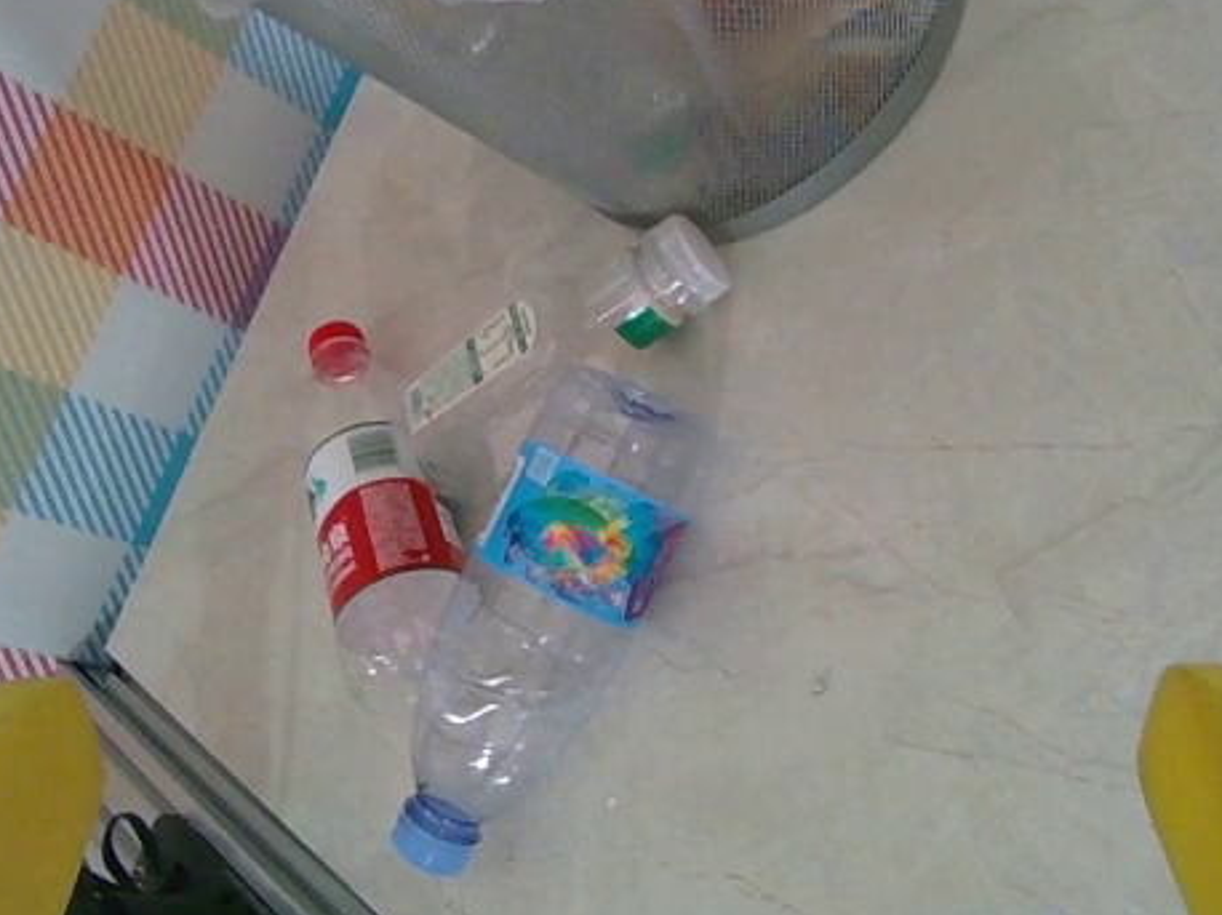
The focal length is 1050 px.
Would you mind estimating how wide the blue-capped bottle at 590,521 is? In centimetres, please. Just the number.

6.9

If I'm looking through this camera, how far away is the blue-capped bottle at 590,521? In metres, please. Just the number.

0.378

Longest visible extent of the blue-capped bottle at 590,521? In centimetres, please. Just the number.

19.9

